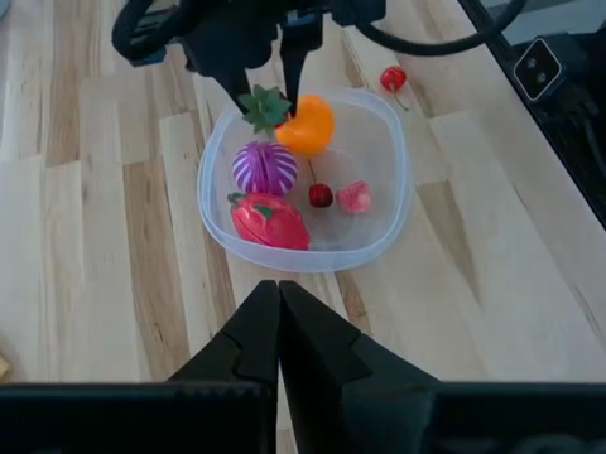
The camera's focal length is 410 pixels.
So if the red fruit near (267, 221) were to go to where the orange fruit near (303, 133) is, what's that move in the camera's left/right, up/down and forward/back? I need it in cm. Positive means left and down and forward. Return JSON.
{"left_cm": -3.4, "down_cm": -7.9, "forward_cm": 3.1}
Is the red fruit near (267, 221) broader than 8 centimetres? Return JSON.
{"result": false}
